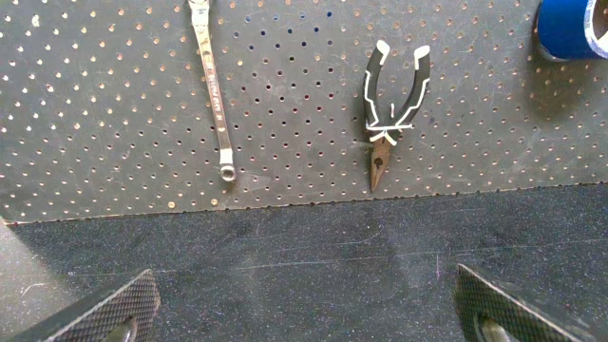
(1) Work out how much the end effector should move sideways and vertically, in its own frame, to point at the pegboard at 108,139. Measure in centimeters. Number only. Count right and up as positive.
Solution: (-22.3, -4.4)
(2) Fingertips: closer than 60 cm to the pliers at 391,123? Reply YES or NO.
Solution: YES
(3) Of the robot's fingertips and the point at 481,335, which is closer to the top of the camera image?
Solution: the robot's fingertips
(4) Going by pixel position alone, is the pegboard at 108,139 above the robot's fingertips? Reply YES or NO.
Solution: YES
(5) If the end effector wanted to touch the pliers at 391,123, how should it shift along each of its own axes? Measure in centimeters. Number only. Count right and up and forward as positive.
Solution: (8.5, -2.7, 25.4)
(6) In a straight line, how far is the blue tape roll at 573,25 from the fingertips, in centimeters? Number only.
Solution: 34.5
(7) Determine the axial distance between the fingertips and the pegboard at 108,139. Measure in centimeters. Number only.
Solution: 23.2
